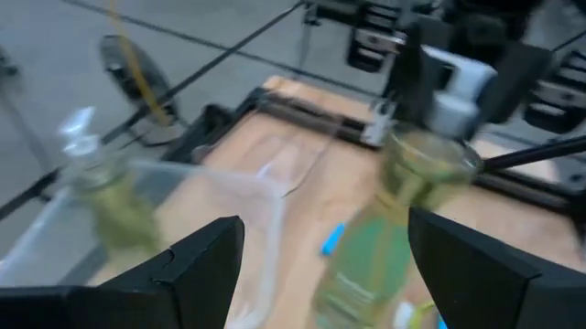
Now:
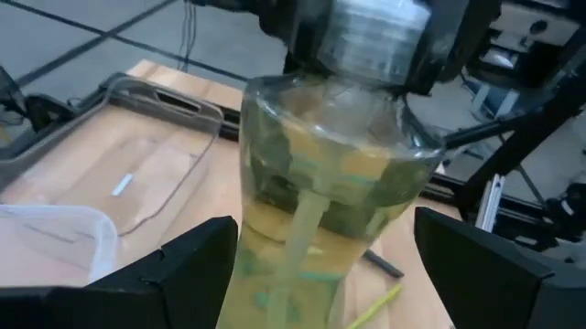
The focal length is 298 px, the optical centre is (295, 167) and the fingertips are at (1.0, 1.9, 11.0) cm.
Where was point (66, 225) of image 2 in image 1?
[247, 187]
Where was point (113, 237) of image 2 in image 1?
[278, 198]
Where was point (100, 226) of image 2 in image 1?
[270, 189]
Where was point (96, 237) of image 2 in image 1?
[269, 196]
